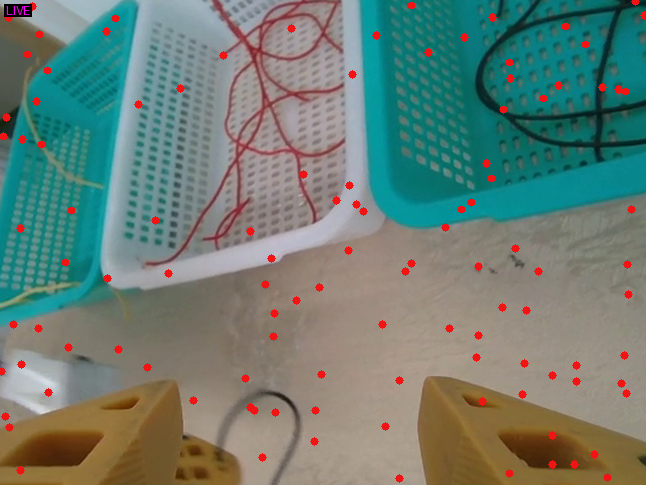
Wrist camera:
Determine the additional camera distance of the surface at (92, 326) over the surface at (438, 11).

22.3 cm

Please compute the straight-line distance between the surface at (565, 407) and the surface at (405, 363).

10.1 cm

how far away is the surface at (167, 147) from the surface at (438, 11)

28.0 cm

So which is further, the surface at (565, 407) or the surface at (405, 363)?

the surface at (405, 363)

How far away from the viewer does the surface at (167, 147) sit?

47.4 cm

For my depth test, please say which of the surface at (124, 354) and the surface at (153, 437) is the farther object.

the surface at (124, 354)

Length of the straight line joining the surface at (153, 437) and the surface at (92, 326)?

57.3 cm

